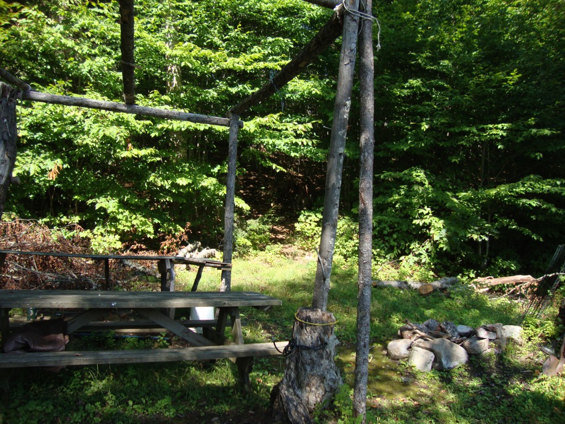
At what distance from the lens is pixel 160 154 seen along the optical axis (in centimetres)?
845

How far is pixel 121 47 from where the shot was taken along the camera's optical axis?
3865mm

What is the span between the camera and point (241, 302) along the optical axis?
3473 millimetres

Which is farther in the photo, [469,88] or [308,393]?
[469,88]

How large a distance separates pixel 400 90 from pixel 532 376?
7.35 metres

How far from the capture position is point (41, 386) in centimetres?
327

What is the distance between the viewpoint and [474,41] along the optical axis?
955cm

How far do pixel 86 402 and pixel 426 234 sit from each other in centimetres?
870

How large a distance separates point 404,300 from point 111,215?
6.15m

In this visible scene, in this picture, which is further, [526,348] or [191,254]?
[191,254]

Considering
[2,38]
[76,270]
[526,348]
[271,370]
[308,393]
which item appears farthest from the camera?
[2,38]

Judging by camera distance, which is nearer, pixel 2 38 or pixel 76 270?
pixel 76 270

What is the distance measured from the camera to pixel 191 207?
9961 mm

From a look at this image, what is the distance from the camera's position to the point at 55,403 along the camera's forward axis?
9.96 feet

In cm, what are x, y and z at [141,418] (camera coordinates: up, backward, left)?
(-161, -296, 110)

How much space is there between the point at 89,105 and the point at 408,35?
8.34 metres

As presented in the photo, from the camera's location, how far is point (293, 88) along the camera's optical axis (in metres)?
9.45

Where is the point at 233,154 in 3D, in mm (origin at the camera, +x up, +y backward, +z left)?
(854, -5621, 731)

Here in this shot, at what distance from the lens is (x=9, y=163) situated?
281 cm

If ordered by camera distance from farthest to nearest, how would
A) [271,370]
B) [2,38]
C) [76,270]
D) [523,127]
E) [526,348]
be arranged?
[523,127]
[2,38]
[76,270]
[526,348]
[271,370]

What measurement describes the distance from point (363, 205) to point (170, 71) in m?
7.70

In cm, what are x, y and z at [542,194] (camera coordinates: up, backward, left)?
(42, -896, -613)

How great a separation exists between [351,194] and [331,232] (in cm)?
907
